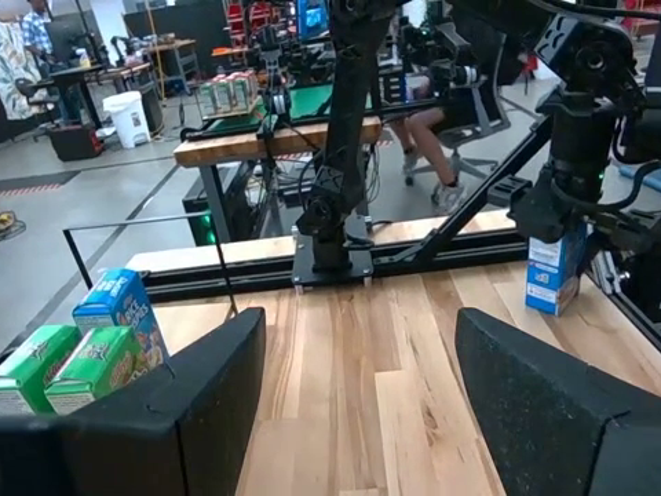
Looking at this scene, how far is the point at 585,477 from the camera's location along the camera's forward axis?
0.204 feet

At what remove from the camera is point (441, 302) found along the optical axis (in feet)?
2.070

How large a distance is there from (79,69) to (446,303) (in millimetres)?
5499

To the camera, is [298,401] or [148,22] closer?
[298,401]

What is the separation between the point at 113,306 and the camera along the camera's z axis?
41.4cm

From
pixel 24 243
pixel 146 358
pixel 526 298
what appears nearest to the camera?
pixel 146 358

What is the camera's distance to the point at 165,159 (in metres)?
4.623

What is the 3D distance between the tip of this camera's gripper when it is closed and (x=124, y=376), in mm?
326

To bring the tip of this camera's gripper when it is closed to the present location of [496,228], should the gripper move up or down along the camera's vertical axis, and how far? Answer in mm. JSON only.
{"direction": "up", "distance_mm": 54}

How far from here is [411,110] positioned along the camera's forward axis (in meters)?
1.733

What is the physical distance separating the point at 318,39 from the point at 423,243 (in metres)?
1.240

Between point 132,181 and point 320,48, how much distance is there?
306.7 centimetres

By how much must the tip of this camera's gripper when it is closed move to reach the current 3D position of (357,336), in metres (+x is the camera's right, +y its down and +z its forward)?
(0.026, 0.097, 0.480)

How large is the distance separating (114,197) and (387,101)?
2.916 m

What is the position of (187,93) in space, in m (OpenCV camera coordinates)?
(-1.779, -1.934, 5.545)

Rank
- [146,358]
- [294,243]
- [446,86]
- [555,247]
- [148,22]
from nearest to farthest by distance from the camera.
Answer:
[146,358] < [555,247] < [294,243] < [446,86] < [148,22]

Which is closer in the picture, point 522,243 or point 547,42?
point 547,42

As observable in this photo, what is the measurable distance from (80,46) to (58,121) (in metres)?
0.898

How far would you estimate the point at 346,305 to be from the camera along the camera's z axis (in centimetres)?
65.5

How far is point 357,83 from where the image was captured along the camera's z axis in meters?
0.552

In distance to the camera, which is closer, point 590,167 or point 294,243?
point 590,167

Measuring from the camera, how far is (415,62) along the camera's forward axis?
1706 millimetres

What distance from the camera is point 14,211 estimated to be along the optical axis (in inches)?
152.90

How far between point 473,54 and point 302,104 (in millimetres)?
611

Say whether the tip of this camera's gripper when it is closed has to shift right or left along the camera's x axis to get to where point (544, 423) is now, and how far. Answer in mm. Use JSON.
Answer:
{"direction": "right", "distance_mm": 25}

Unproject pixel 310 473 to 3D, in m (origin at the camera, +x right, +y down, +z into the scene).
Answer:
(-0.019, 0.216, 0.424)

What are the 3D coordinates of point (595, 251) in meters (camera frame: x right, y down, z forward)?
(0.331, 0.004, 0.555)
